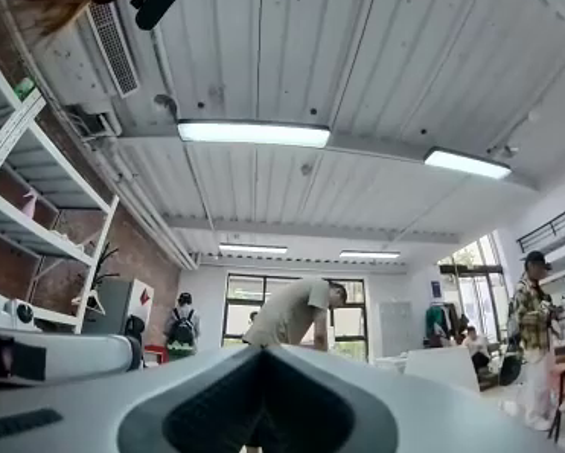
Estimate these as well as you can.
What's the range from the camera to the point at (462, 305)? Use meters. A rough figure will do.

5.5

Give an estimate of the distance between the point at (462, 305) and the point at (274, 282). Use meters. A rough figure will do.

5.4

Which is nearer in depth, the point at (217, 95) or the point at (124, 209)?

point at (217, 95)

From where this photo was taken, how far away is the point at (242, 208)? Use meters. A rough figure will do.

3.6

